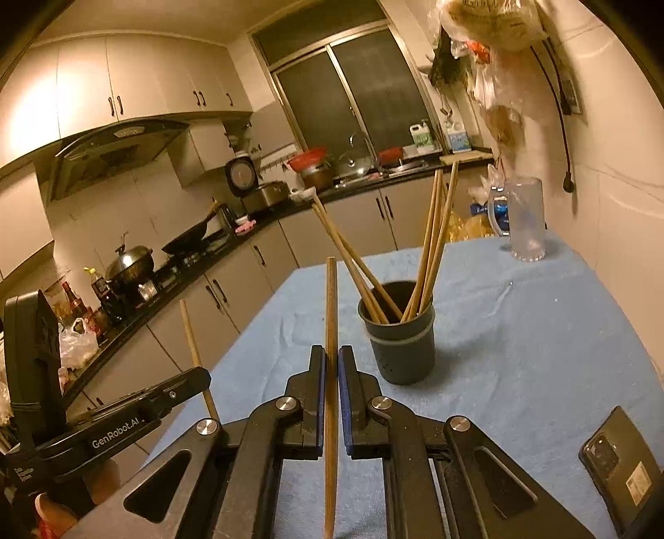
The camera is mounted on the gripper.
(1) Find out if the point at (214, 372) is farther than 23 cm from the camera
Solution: yes
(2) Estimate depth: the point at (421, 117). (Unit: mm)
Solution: 1548 mm
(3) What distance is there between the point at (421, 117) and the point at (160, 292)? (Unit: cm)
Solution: 205.5 cm
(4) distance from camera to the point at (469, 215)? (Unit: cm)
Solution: 125.8 cm
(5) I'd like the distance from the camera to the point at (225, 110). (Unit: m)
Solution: 1.476 m
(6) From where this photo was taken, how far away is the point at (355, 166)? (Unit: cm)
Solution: 188.5 cm
